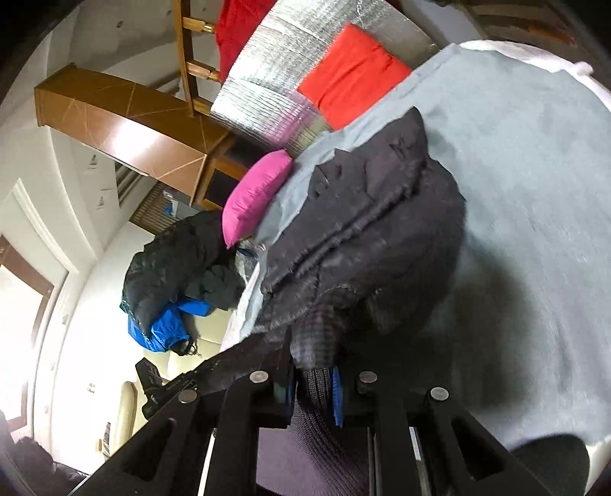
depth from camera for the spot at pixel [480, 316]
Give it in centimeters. Approximately 16.3 cm
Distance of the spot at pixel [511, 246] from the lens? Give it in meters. Approximately 0.155 m
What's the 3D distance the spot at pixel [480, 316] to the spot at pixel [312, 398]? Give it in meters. Approximately 0.168 m
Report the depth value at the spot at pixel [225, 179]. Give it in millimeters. Approximately 1083 mm
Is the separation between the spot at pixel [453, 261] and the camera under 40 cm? Yes
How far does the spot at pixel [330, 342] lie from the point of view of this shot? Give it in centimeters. Approximately 9.2 cm
